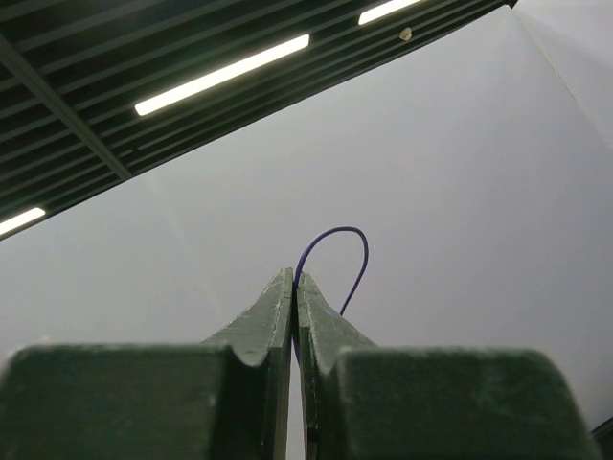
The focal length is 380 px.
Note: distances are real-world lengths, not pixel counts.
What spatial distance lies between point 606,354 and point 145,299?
2.600 ft

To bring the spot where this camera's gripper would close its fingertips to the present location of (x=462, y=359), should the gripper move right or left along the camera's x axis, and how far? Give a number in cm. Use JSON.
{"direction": "right", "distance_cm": 1.6}

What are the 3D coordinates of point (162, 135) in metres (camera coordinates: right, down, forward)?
(-0.918, -0.658, 2.515)

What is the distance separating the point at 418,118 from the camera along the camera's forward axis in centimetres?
71.8

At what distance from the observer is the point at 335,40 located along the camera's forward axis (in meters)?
2.60

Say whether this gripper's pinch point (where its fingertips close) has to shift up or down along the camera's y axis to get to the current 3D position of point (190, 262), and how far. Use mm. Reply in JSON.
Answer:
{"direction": "down", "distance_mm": 29}

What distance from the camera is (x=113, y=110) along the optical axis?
2.05 m

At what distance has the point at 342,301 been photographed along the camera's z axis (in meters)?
0.63

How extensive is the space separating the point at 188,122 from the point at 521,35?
2179 mm

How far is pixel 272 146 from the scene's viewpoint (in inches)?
26.87

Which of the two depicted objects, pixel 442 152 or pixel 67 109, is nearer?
pixel 442 152

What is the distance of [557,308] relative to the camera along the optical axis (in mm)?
658

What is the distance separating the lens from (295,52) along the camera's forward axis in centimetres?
244.0

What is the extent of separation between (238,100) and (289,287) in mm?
2728

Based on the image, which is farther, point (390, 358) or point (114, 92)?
point (114, 92)

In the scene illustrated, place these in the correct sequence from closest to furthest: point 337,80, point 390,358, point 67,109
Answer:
point 390,358
point 67,109
point 337,80

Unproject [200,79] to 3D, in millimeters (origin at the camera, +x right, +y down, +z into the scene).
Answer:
(-584, -917, 2220)

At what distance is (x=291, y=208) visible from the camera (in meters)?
0.66

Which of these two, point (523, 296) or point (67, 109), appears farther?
point (67, 109)

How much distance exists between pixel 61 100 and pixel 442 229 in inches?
74.75

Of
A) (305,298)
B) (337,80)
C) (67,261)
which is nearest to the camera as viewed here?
(305,298)

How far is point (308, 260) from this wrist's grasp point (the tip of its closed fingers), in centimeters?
49.4

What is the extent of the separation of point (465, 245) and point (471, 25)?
47.0 centimetres

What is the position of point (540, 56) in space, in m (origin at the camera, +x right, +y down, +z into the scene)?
(0.501, -0.367, 0.768)

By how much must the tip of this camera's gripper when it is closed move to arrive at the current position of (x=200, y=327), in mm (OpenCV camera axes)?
(-157, 133, 454)

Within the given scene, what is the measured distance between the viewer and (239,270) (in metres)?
0.63

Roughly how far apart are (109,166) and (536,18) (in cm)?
243.4
